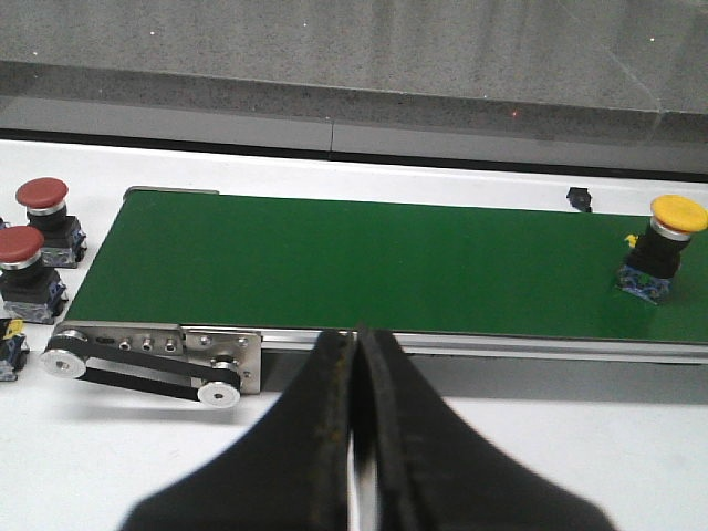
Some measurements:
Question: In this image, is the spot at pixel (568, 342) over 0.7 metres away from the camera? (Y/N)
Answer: N.

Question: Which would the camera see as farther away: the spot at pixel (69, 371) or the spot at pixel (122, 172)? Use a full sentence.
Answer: Checking the spot at pixel (69, 371) against the spot at pixel (122, 172), the farther from the camera turns out to be the spot at pixel (122, 172).

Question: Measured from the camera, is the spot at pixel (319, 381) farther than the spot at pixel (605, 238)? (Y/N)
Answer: N.

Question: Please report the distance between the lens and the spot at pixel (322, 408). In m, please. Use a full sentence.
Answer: The spot at pixel (322, 408) has a depth from the camera of 0.083 metres.

